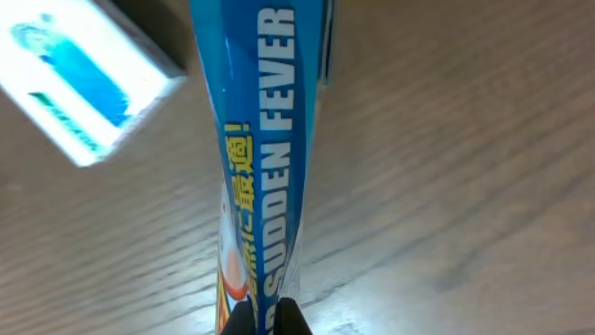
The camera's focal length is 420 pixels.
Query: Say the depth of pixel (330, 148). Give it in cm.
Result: ~17.9 cm.
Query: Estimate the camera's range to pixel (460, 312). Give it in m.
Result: ~0.196 m.
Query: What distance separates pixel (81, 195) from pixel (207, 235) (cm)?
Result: ~6.1 cm.
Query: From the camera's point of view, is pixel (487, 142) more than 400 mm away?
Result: No.
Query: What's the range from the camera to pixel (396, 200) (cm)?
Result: ~18.4 cm.
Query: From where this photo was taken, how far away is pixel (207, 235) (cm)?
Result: ~18.8 cm.
